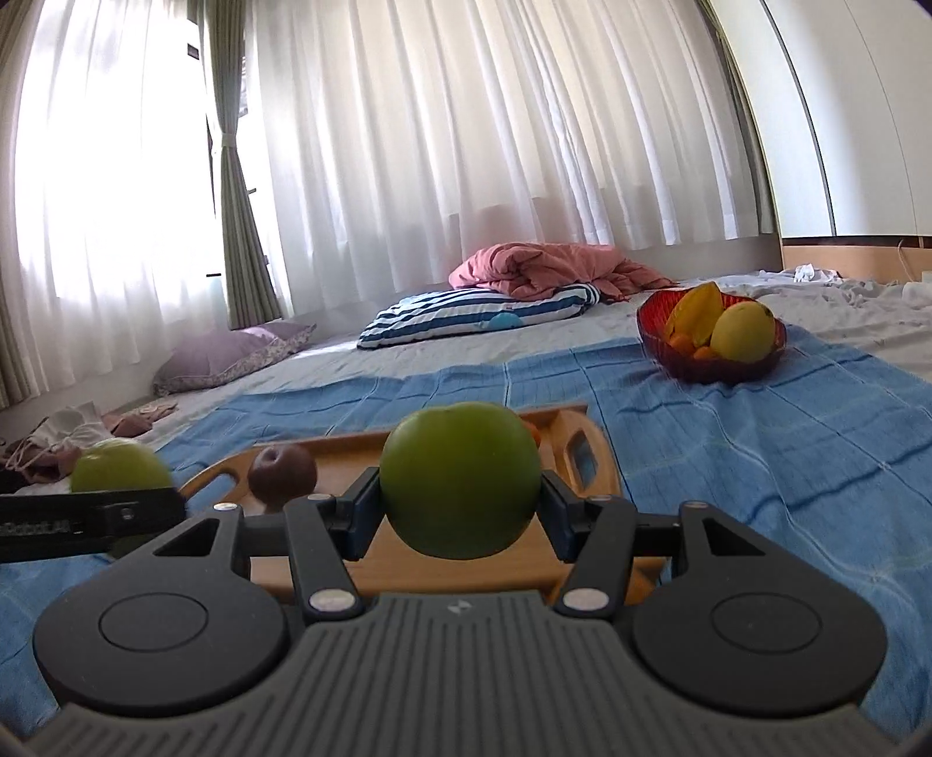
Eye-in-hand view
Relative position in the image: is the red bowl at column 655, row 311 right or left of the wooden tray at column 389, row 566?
right
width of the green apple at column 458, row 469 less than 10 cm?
yes
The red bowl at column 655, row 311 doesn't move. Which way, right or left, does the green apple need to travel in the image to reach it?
right
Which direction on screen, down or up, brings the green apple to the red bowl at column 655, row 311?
up
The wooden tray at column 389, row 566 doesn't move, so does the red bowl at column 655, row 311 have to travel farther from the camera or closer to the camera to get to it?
closer
